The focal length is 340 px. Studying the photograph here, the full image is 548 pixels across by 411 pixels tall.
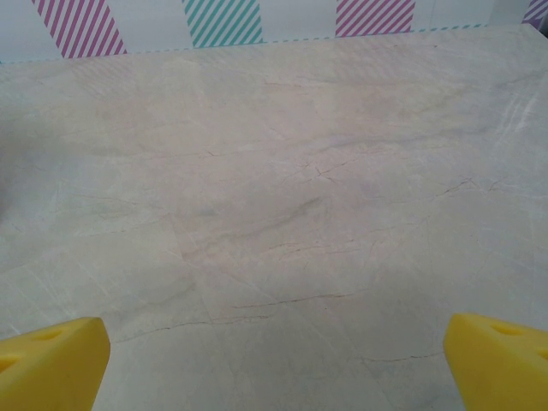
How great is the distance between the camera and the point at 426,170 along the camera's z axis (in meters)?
0.233

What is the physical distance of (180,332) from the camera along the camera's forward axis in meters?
0.173

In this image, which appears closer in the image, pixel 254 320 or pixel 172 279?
pixel 254 320

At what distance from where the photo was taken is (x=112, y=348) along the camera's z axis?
0.170 m

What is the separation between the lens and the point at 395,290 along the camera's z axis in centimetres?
17.7

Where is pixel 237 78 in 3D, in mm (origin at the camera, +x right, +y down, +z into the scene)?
(-33, -130, 339)

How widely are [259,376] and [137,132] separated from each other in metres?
0.228

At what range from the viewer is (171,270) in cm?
19.8

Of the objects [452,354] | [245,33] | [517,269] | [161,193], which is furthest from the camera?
[245,33]

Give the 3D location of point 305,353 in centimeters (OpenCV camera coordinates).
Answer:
(1.7, 7.0, 16.1)

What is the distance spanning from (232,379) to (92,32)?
0.436 m

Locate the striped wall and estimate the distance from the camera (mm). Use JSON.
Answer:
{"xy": [223, 21], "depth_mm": 396}

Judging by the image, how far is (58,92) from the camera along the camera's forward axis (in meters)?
0.354

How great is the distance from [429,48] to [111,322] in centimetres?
37.7

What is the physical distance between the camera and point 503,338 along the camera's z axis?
2.91 inches

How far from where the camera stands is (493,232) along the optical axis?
195 millimetres

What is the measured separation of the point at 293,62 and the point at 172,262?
251 mm

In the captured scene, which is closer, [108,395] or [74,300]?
[108,395]
